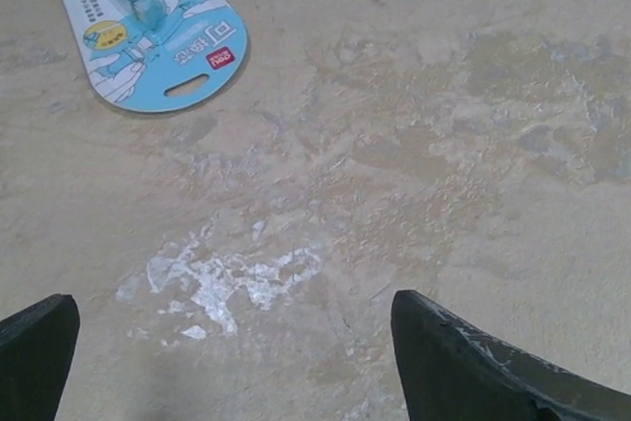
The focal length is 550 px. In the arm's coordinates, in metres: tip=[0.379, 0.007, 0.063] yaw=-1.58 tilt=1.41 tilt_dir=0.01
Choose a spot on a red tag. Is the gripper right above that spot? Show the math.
Red tag: pixel (219, 57)
Spot straight below the gripper: (258, 360)
Offset right in the picture ≈ -0.017 m
Offset up in the picture ≈ 0.143 m
Picture right, in the arm's axes = (cos(yaw), sin(yaw)) = (cos(-1.58), sin(-1.58)) = (-0.009, -1.000)
Picture up, in the arm's axes = (-sin(yaw), cos(yaw)) = (1.000, -0.009)
Move = offset right · picture right + offset up · picture up = -0.017 · (-0.009, -1.000) + 0.143 · (1.000, -0.009) = (0.143, 0.016) m
New position = tip + move = (0.379, 0.007) + (0.143, 0.016) = (0.522, 0.023) m
Distance to move = √(0.143² + 0.016²) = 0.144 m
Lined up (within 0.02 m)? 0.144 ≥ 0.02, so no
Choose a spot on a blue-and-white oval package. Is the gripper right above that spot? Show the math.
Blue-and-white oval package: pixel (140, 60)
Spot straight below the gripper: (258, 360)
Offset right in the picture ≈ -0.056 m
Offset up in the picture ≈ 0.147 m
Picture right, in the arm's axes = (cos(yaw), sin(yaw)) = (cos(-1.58), sin(-1.58)) = (-0.009, -1.000)
Picture up, in the arm's axes = (-sin(yaw), cos(yaw)) = (1.000, -0.009)
Move = offset right · picture right + offset up · picture up = -0.056 · (-0.009, -1.000) + 0.147 · (1.000, -0.009) = (0.148, 0.055) m
New position = tip + move = (0.379, 0.007) + (0.148, 0.055) = (0.527, 0.062) m
Distance to move = √(0.148² + 0.055²) = 0.158 m
Lined up (within 0.02 m)? 0.158 ≥ 0.02, so no
